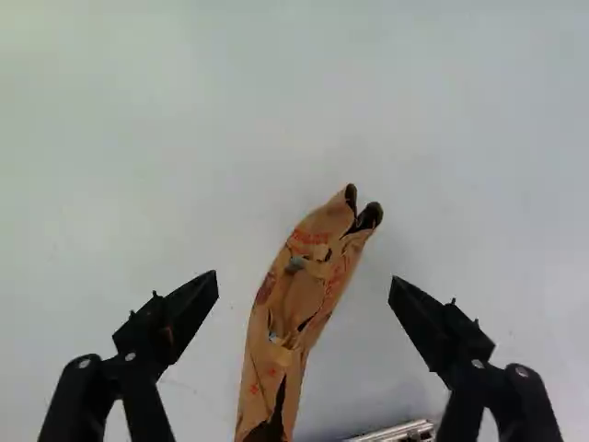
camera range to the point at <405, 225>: 59.2 centimetres.
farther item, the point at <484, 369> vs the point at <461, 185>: The point at <461, 185>.
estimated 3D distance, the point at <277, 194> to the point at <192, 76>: 40.1 centimetres.
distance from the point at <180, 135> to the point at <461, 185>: 77.5 centimetres.
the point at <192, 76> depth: 59.8 centimetres.
